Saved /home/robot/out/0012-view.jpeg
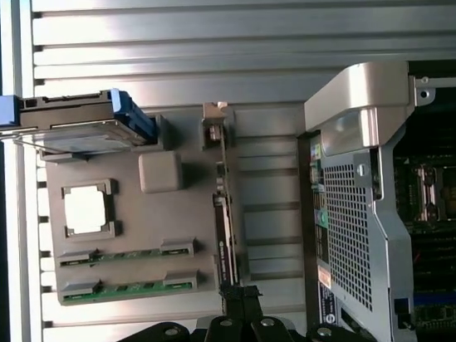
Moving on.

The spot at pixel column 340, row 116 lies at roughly 25 centimetres from the camera.
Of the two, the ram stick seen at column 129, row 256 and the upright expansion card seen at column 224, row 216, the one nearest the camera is the upright expansion card.
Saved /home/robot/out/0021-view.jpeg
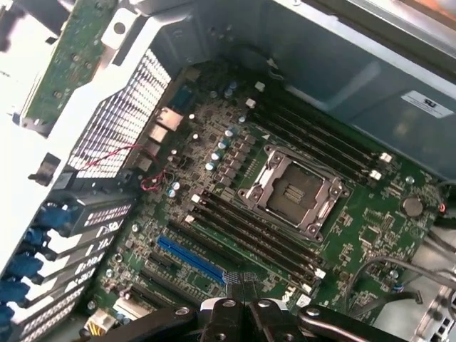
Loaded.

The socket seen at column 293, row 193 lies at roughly 30 centimetres from the camera.
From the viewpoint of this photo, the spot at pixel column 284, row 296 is 30 centimetres away.
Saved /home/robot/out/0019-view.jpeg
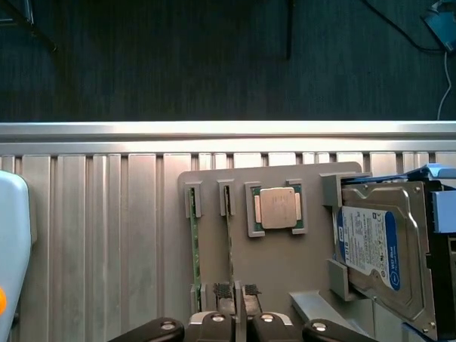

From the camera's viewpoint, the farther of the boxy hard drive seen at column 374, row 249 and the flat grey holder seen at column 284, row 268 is the flat grey holder.
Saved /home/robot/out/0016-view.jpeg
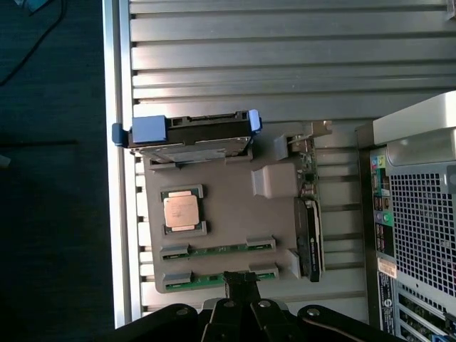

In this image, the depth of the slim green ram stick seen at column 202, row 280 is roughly 36 centimetres.
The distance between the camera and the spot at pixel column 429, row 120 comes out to 24 centimetres.
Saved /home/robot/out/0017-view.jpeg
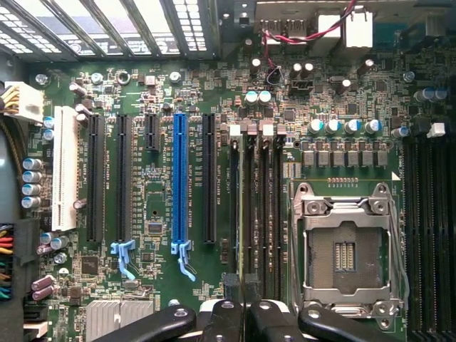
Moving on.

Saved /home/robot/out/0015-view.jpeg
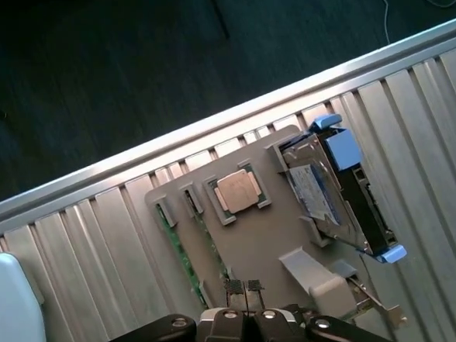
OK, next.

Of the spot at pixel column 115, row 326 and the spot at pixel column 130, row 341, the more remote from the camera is the spot at pixel column 115, row 326.
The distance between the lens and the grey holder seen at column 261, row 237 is 37 centimetres.
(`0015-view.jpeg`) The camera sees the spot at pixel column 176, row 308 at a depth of 37 centimetres.
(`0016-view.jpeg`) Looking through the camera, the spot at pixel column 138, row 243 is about 38 centimetres away.
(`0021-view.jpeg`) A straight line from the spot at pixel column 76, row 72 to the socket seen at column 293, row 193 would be 26 centimetres long.
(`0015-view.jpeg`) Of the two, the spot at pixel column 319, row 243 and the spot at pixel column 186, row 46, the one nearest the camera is the spot at pixel column 319, row 243.
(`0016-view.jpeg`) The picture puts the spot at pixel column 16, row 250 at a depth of 119 centimetres.
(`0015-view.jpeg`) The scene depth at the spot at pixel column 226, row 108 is 124 centimetres.
